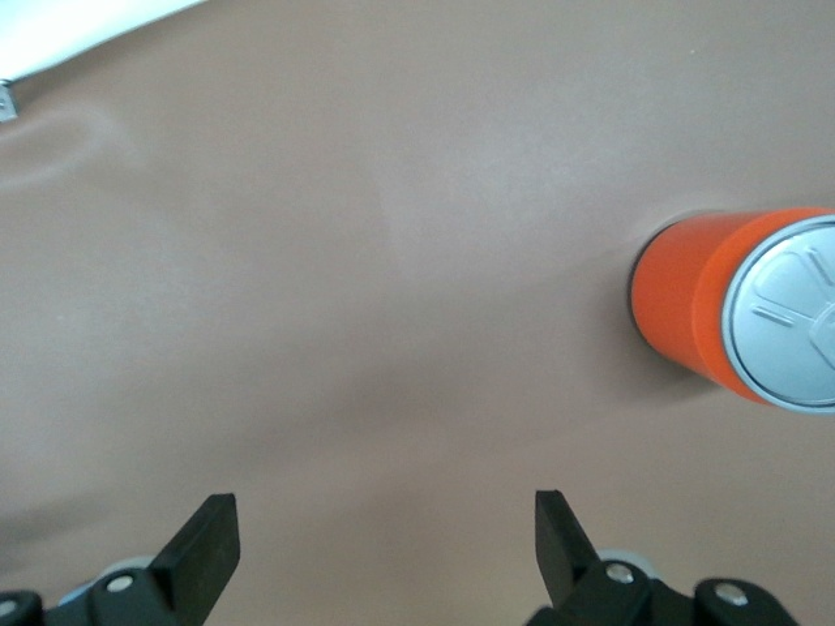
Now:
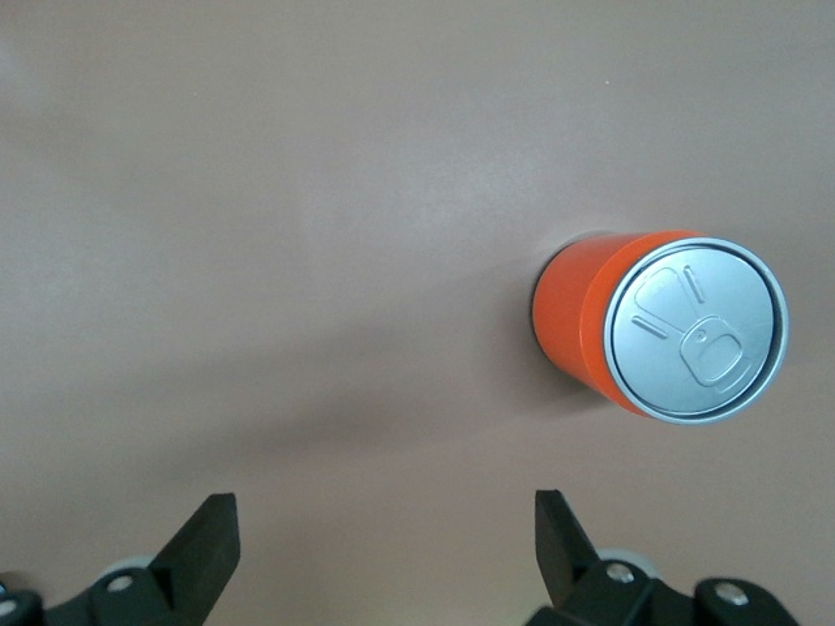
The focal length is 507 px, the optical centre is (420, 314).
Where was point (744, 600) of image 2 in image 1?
on the gripper
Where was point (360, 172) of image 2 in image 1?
[443, 181]
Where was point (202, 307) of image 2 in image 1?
[305, 327]
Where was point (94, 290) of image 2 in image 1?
[207, 321]
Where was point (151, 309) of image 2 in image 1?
[260, 334]
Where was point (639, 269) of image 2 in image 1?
[760, 253]
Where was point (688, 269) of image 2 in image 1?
[814, 251]
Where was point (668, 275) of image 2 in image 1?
[791, 260]
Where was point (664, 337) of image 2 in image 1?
[791, 325]
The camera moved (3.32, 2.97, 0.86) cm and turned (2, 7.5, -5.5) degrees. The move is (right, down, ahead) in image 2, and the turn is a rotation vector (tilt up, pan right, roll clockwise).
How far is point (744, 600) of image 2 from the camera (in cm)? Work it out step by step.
Match in image 1: it moves with the camera, so can't triangulate
Estimated depth ≈ 9.2 cm
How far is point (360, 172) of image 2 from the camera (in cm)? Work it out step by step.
Match in image 1: (443, 181)
Lens distortion: small
Without the rotation = (443, 181) rotated by (-2, -7.5, 5.5) degrees = (388, 199)
Disparity in x = 388 - 360 = 28 px
Pixels from centre = 388 - 420 = -32 px
Depth = (focal length · move right - pixels from centre · move ahead) / disparity = (507 · 3.32 - (-32) · 0.86) / 28 = (1683.24 - (-27.52)) / 28 = 1710.76 / 28 = 61.1 cm
